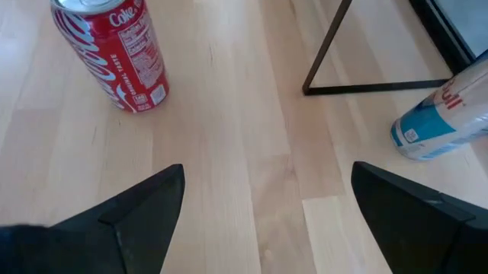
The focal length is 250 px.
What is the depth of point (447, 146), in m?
0.227
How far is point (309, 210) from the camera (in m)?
0.233
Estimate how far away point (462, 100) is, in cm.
19.3
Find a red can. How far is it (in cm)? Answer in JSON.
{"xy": [105, 27], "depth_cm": 16.7}
